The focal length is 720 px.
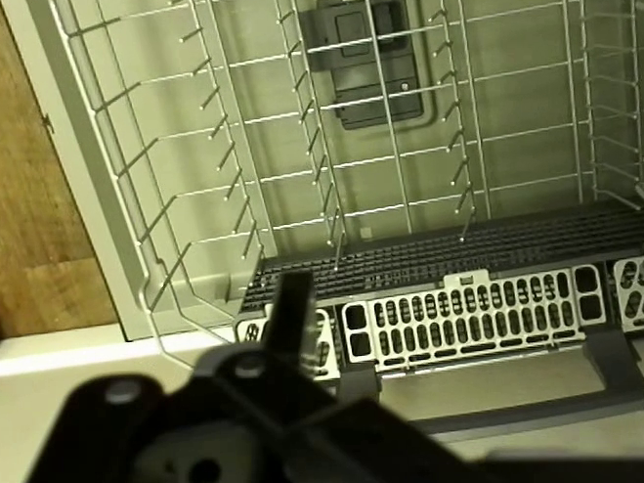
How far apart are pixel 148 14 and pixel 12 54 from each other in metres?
0.324

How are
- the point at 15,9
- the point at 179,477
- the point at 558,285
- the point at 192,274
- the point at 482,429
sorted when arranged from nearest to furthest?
the point at 179,477 → the point at 482,429 → the point at 558,285 → the point at 15,9 → the point at 192,274

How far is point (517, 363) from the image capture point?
0.679 metres

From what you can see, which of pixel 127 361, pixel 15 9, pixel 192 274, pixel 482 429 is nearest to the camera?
pixel 482 429

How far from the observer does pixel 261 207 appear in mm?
856

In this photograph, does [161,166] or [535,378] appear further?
[161,166]

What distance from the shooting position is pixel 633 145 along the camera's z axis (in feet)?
2.577

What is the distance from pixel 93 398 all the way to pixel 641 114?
77.5 centimetres

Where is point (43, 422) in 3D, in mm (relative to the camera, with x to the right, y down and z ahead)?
(-350, 230, 944)

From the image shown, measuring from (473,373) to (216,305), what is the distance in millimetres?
356

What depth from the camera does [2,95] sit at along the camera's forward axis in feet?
3.378

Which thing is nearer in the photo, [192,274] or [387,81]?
[387,81]

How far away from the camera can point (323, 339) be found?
68.8 cm

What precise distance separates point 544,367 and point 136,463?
24.34 inches

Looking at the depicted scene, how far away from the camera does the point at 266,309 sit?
27.07 inches

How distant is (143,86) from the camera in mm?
814

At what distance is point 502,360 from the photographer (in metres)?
0.678

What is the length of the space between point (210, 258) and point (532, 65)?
1.441 ft

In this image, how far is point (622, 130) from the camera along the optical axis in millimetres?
780

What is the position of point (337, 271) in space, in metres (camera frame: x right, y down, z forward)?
(0.017, 0.031, 0.738)

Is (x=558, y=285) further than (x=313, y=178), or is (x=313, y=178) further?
(x=313, y=178)

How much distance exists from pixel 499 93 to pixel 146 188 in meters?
0.423

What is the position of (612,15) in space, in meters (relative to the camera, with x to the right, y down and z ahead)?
(0.302, -0.236, 0.721)
